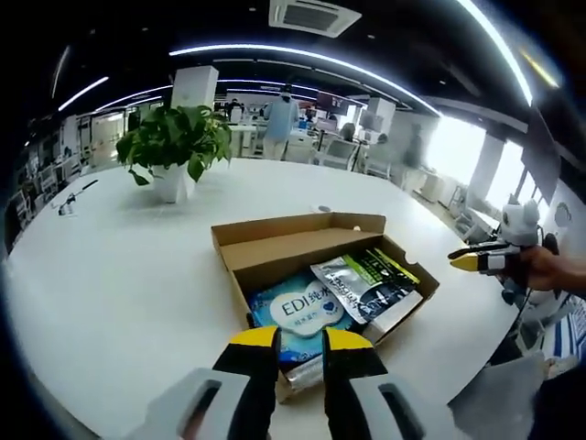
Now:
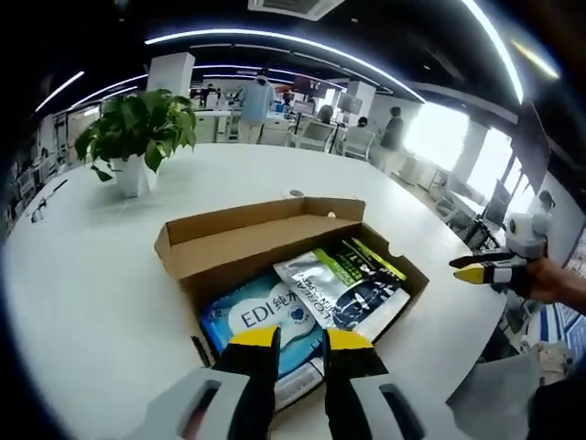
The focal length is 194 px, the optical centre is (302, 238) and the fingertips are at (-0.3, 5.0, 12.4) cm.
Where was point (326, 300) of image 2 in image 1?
[352, 295]
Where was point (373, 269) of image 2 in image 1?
[391, 273]
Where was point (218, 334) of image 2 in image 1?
[260, 321]
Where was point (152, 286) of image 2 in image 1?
[195, 281]
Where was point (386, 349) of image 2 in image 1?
[399, 345]
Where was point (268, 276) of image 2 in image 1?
[304, 275]
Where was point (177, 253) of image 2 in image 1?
[226, 252]
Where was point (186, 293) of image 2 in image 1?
[238, 283]
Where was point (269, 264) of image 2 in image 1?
[306, 265]
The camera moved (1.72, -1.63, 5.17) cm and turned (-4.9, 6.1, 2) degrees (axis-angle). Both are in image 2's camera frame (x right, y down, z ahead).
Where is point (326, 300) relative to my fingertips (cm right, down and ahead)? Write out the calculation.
Same point in image 1: (352, 295)
Lens distortion: small
Corrected for the turn = (352, 295) rotated by (4.9, -6.1, -2) degrees = (331, 275)
Shift in y = 275 − 300 = -25 px
Pixels from centre = 275 − 238 = 37 px
Depth = (focal length × move down − pixels from centre × move ahead) ÷ shift = (194 × (-1.63) − 37 × 5.17) ÷ (-25) = (-316.22 − 191.29) ÷ (-25) = -507.51 ÷ (-25) = 20.3 cm
Right of the camera ≈ 2.6 cm
Down from the camera ≈ 6.8 cm
Offset = (right, down, depth) − fingertips = (2.6, 6.8, 20.3) − (-0.3, 5.0, 12.4) = (2.9, 1.8, 7.9) cm
Would the fingertips close on that exact spot? no
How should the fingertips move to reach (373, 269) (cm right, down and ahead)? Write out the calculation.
Same point in image 1: (391, 273)
Lens distortion: too large to triangulate
Depth by eye ≈ 26.7 cm
Right of the camera ≈ 10.4 cm
Down from the camera ≈ 4.5 cm
Offset = (right, down, depth) − fingertips = (10.4, 4.5, 26.7) − (-0.3, 5.0, 12.4) = (10.7, -0.5, 14.3) cm
Would the fingertips close on that exact spot? no
